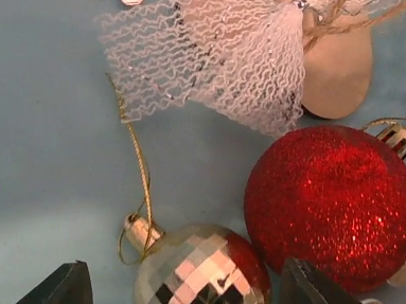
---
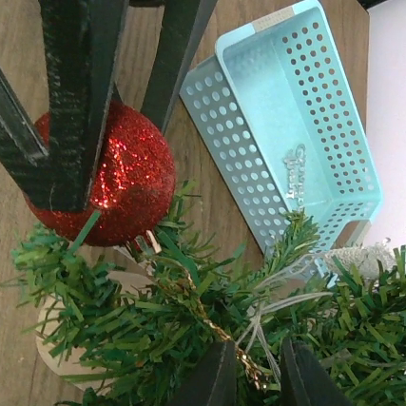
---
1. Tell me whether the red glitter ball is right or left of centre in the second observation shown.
Left.
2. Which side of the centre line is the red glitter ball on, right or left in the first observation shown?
Right.
